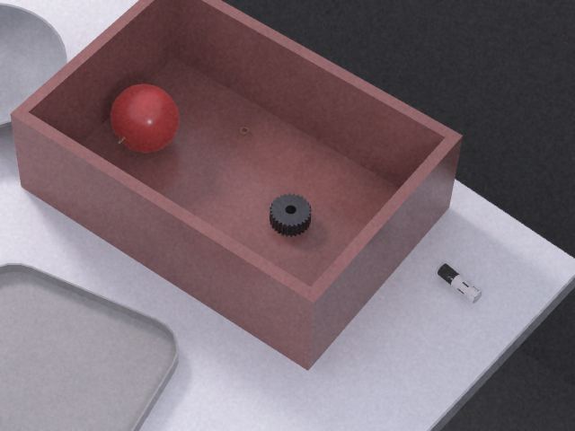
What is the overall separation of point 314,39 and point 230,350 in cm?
85.7

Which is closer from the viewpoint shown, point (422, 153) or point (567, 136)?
point (422, 153)

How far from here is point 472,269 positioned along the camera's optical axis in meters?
1.718

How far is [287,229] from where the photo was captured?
5.648ft

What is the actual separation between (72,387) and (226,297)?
17.6 centimetres

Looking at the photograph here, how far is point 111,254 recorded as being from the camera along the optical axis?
1.713 m

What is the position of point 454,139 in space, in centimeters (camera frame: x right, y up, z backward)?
(16.9, 7.7, -166.8)

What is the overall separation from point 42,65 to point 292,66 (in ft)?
0.978

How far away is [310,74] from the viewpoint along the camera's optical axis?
5.710 ft

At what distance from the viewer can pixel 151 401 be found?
5.215ft

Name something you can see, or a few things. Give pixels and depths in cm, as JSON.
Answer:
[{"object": "gear", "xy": [290, 215], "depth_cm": 172.5}]

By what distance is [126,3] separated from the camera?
193.4 centimetres

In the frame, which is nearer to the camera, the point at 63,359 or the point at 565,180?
the point at 63,359

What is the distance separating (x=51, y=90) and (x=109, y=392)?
0.320 m

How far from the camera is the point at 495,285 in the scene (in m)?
1.706

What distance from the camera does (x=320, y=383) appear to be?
5.336 feet

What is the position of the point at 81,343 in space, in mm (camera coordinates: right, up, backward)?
(-206, -128, -1641)

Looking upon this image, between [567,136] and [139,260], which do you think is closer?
[139,260]
